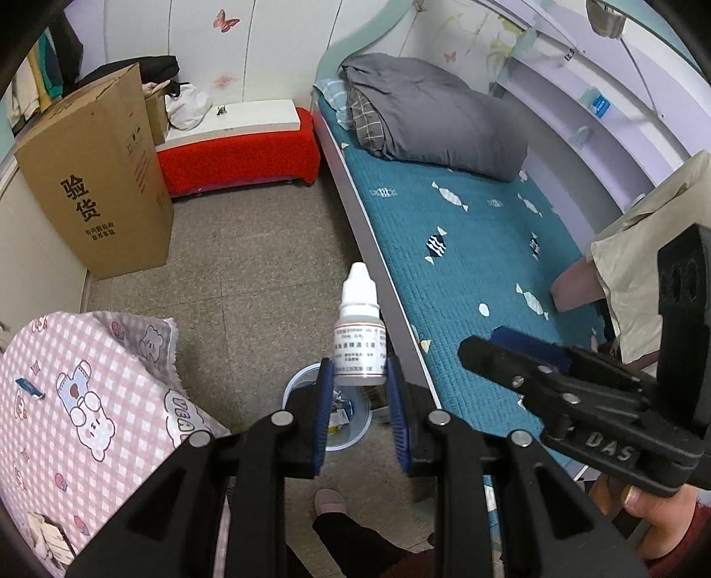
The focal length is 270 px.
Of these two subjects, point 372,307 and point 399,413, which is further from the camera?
point 372,307

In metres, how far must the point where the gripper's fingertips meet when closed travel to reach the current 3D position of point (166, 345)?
0.541

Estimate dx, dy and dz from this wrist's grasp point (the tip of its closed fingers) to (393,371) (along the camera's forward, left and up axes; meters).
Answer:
(-0.022, -0.015, 0.005)

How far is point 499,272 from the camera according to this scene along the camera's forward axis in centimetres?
84.1

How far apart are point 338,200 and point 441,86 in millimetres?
808

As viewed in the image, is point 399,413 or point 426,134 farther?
point 426,134

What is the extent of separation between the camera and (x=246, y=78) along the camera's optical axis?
95.7cm

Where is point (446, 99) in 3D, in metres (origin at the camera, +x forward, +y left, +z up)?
(0.862, -0.365, 0.809)

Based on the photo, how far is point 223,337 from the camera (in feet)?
3.111

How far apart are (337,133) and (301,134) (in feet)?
0.608

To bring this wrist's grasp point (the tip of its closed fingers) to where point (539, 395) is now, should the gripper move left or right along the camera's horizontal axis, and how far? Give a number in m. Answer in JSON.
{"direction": "right", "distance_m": 0.073}

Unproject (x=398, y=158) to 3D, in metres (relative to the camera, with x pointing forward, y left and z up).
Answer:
(0.951, -0.158, 0.537)

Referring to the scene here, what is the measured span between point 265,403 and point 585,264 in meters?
1.166

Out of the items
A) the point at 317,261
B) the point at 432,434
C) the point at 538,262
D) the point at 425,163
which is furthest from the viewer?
the point at 317,261

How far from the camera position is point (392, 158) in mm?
949

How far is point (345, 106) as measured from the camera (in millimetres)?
1032

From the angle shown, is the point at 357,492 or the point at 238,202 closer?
the point at 357,492

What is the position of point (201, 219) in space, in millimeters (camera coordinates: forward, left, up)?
(1149, 766, 380)

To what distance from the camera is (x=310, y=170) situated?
1.272m

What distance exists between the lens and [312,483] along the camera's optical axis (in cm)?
78.6

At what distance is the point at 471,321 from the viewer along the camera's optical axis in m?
0.715

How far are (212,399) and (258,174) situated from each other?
102.8 cm

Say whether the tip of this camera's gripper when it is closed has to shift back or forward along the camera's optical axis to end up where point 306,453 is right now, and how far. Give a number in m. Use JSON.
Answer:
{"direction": "back", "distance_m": 0.063}

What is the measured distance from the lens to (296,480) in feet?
2.554

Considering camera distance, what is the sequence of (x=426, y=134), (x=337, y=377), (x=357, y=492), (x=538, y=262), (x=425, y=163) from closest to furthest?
(x=337, y=377)
(x=357, y=492)
(x=426, y=134)
(x=538, y=262)
(x=425, y=163)

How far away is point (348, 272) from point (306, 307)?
0.250 m

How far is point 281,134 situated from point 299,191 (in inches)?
14.49
